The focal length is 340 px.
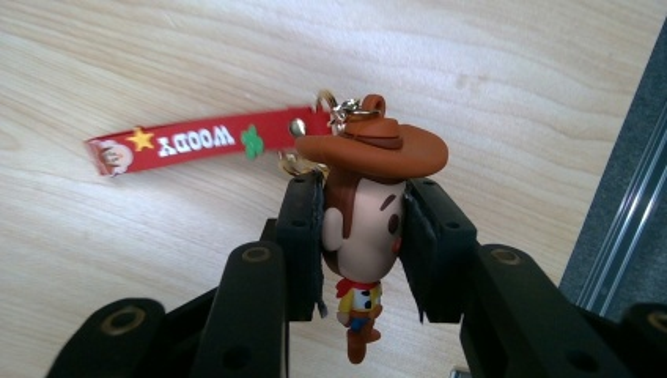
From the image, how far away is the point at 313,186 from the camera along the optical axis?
0.10m

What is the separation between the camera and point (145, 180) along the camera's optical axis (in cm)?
16.3

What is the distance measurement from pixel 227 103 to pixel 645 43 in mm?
215

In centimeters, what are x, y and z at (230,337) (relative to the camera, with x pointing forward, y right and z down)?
(5.1, -1.5, 2.2)

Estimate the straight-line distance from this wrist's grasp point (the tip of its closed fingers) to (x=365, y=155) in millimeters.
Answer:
31

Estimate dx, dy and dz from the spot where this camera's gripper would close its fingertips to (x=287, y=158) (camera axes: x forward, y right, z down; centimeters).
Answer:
(5.3, -3.1, -2.1)

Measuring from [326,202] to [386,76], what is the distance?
0.315 ft

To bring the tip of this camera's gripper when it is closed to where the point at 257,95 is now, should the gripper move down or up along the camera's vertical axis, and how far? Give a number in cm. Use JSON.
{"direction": "up", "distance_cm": 5.1}

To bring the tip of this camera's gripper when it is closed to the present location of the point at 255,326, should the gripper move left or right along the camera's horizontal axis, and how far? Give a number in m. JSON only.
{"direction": "left", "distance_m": 0.021}

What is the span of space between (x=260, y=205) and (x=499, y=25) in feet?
0.49

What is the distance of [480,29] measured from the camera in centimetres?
16.9

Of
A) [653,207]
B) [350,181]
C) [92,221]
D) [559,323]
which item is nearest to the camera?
[559,323]

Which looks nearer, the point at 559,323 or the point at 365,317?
the point at 559,323

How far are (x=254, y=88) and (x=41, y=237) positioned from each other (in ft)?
0.40

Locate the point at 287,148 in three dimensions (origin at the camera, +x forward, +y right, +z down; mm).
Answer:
(163, -22, -19)

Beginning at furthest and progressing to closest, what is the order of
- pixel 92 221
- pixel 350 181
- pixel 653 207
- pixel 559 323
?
pixel 653 207 > pixel 92 221 > pixel 350 181 > pixel 559 323

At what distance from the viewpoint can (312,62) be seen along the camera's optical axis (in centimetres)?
16.5

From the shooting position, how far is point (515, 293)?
61 millimetres

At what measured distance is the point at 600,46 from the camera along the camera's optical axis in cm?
17.4

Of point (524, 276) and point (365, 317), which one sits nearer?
point (524, 276)

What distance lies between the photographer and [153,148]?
5.83 inches

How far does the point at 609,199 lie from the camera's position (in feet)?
3.02

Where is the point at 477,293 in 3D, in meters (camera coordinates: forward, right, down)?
(0.070, 0.030, 0.022)

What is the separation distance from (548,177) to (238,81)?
163mm

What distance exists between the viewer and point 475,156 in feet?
0.57

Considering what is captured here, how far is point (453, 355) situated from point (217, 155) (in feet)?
0.51

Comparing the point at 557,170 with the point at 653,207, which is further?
the point at 653,207
